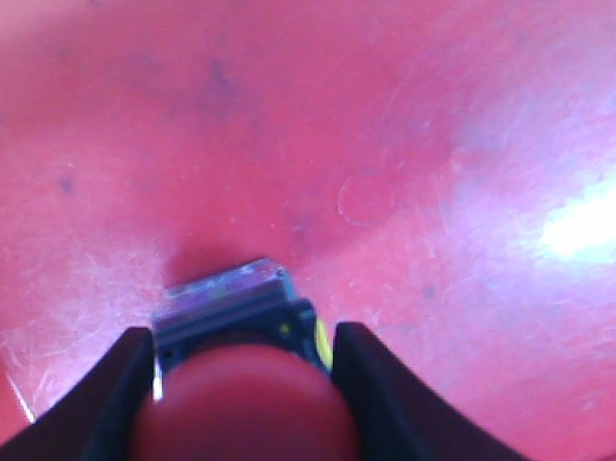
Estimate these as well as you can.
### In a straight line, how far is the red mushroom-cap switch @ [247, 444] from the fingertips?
1 in

